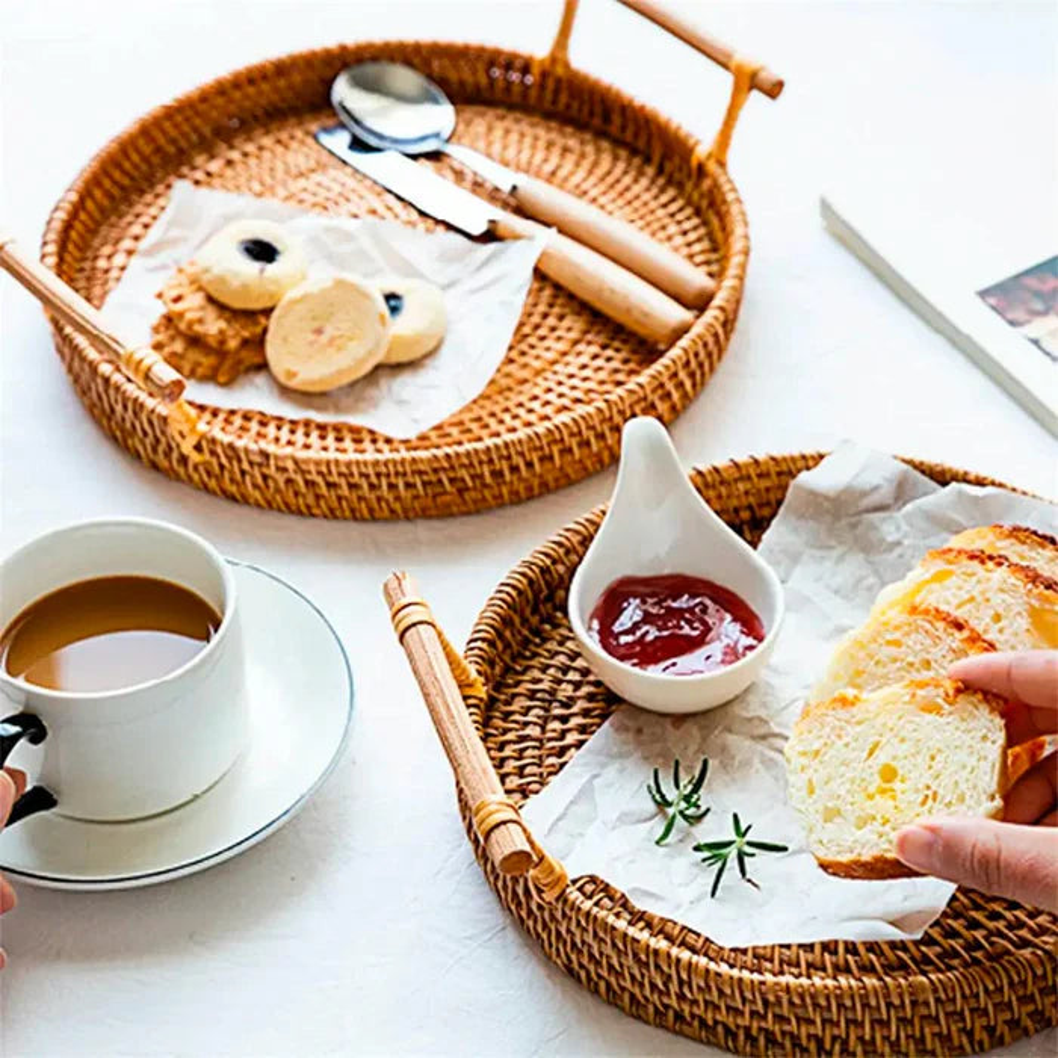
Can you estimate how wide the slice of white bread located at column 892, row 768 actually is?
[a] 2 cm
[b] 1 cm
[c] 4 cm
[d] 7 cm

d

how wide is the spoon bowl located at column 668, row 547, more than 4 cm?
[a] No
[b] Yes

b

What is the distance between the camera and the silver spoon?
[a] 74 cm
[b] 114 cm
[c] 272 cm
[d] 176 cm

b

